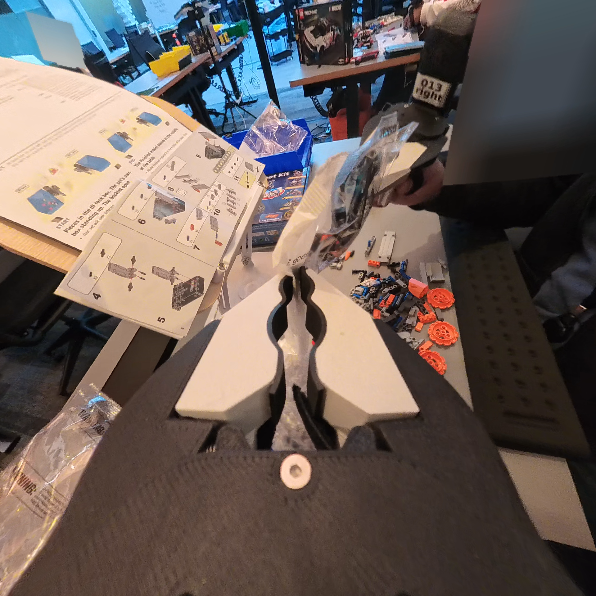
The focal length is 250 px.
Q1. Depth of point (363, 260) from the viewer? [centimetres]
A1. Maybe 51.1 cm.

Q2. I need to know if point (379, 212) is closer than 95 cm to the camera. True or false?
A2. true

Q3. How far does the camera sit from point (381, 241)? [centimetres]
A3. Maybe 53.1 cm.

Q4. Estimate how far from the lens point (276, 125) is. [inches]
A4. Looks like 29.6 in.

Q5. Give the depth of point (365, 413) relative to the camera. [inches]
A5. Close to 2.5 in.

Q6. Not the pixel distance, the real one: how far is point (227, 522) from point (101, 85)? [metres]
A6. Around 0.557 m, point to point.

